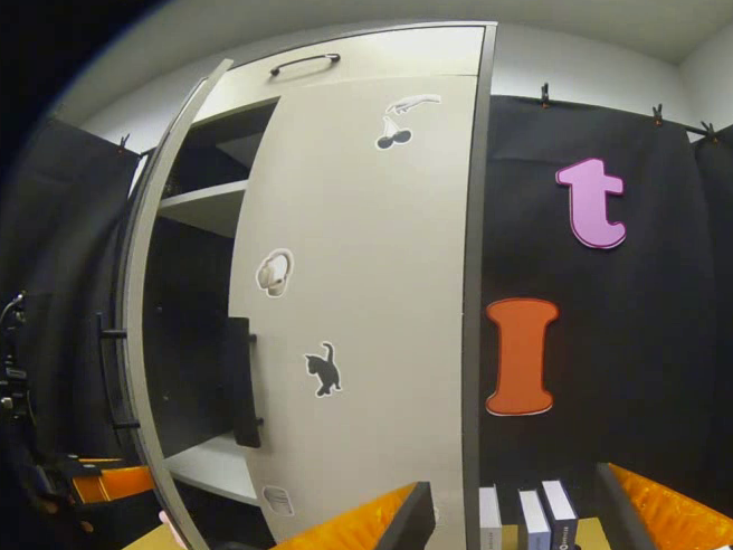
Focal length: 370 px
- lens-to-pixel (248, 235) distance: 40.8 cm
- depth of pixel (562, 544): 34.7 cm
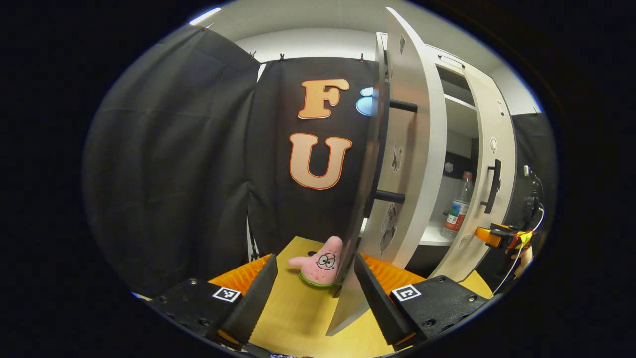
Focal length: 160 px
- lens-to-pixel (213, 82) distance: 45.8 cm
- depth of pixel (279, 64): 74.8 cm
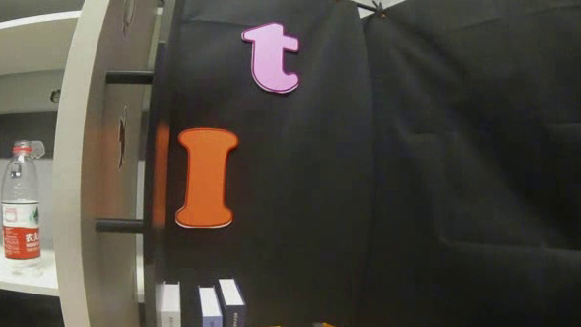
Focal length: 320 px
- lens-to-pixel (43, 46) distance: 39.2 cm
- depth of the bottle at (21, 209): 31.3 cm
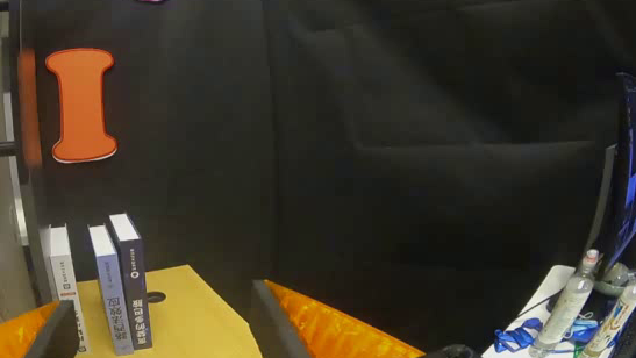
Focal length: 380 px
- lens-to-pixel (464, 104) distance: 79.5 cm
- depth of pixel (406, 50): 81.5 cm
